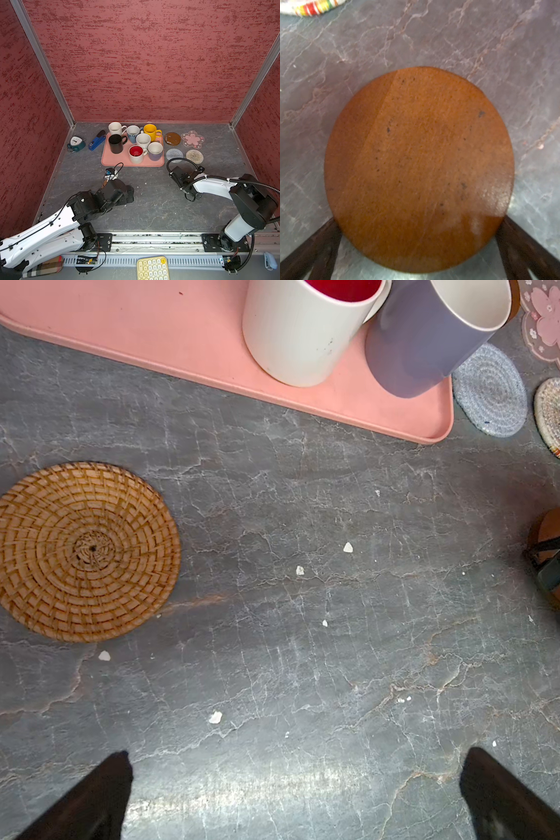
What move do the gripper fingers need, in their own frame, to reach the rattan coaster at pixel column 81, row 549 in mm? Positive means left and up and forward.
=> [132, 7, 136]
